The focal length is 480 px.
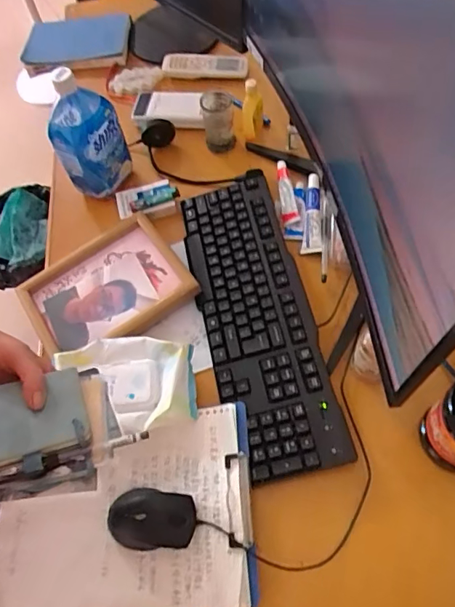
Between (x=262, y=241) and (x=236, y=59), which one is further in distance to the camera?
(x=236, y=59)

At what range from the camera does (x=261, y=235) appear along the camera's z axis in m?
0.709

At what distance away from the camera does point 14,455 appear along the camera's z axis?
0.428 meters

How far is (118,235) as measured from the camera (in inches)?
29.58

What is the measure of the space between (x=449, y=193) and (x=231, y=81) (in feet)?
1.740

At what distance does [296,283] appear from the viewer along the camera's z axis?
660 mm

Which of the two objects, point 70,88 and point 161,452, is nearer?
point 161,452

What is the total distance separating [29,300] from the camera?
2.345 feet

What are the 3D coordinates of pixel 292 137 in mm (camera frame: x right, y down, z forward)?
(111, -284, 819)

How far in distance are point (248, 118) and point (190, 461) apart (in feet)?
1.935

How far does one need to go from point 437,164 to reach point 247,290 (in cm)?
63.1

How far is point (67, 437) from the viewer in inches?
17.66

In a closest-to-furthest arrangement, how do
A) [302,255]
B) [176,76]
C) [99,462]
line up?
[99,462], [302,255], [176,76]

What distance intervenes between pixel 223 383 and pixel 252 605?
24.5cm

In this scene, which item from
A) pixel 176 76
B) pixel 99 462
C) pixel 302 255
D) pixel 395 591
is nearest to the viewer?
pixel 99 462

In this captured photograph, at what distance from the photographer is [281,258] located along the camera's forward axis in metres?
0.682

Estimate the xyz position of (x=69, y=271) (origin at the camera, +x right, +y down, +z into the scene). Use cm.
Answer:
(-24.2, -5.0, 73.4)

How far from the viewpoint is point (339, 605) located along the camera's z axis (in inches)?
20.39

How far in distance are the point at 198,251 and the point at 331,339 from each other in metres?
0.233

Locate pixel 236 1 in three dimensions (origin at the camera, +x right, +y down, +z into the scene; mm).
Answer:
(25, -836, 1329)

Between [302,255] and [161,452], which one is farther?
[302,255]

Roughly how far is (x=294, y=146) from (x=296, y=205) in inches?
5.55

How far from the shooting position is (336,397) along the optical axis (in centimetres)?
59.2
